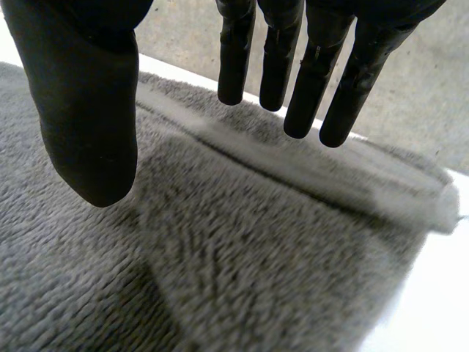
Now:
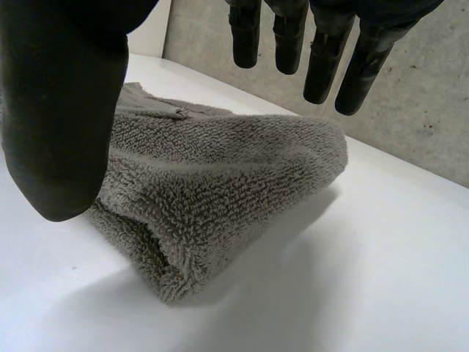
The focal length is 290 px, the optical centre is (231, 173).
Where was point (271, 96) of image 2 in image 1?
[176, 59]
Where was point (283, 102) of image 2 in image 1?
[190, 64]
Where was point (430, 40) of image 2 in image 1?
out of view
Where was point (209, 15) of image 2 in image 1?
out of view
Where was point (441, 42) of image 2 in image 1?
out of view
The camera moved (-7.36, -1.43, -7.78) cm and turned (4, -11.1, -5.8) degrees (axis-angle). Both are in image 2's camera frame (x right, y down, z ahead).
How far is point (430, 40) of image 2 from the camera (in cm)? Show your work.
Match in image 1: out of view, so can't triangulate
Depth by eye ≈ 51.8 cm
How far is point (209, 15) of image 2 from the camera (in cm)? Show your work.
Match in image 1: out of view, so can't triangulate
Depth by eye ≈ 80.6 cm
